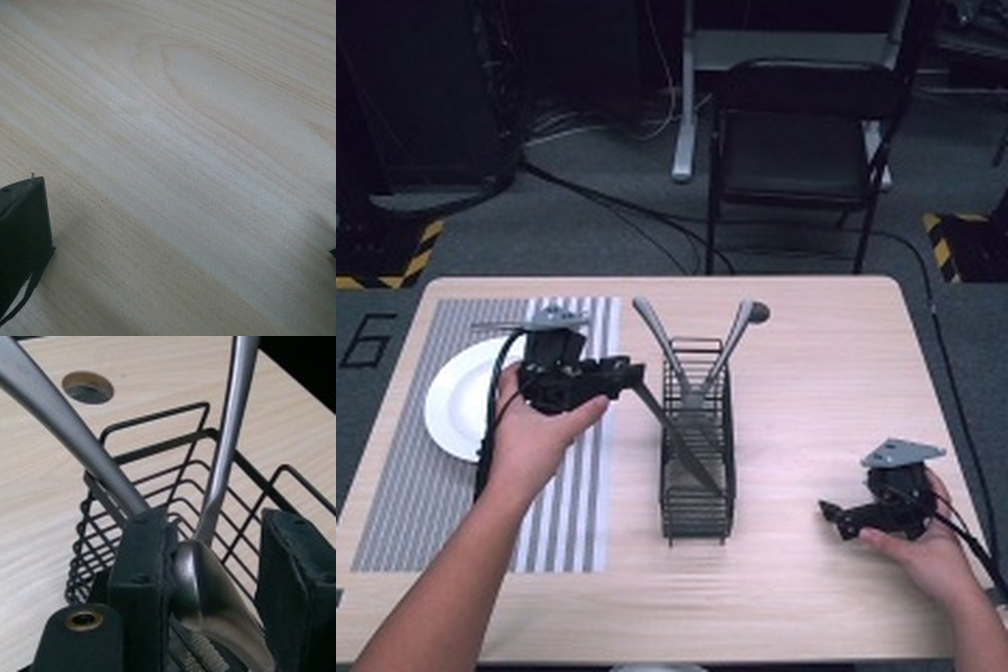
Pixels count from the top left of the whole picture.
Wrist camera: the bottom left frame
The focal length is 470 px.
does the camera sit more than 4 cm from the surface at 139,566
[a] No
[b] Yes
[b] Yes
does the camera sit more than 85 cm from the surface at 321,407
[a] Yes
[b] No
[b] No
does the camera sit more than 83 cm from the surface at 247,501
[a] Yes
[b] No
[b] No
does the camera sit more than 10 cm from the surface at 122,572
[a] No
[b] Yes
[a] No
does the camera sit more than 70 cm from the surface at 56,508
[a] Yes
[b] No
[b] No
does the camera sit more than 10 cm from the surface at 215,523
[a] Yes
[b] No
[a] Yes
